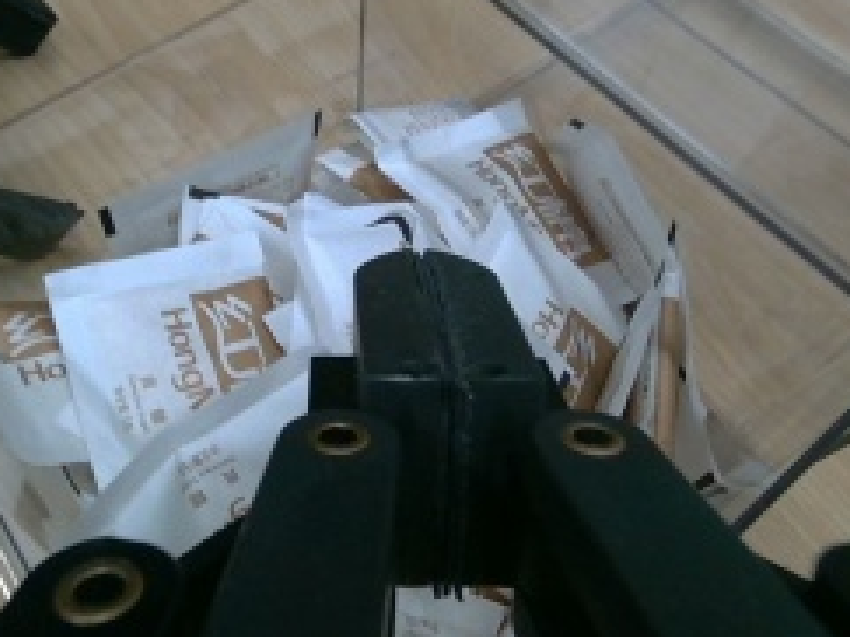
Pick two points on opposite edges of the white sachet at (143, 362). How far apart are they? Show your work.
True size: about 4.2 cm
Edges: (73, 380), (267, 332)
Apparent size = sqrt((267 - 73)^2 + (380 - 332)^2) = 200 px
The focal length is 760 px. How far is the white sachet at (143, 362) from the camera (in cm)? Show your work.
Distance = focal length * true size / apparent size = 760 * 4.2 / 200 = 16.0 cm
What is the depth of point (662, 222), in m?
0.169
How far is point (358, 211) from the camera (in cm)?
18.7
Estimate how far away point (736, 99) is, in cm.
15.7
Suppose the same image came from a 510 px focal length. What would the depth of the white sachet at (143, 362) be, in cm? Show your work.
Distance = focal length * true size / apparent size = 510 * 4.2 / 200 = 10.7 cm
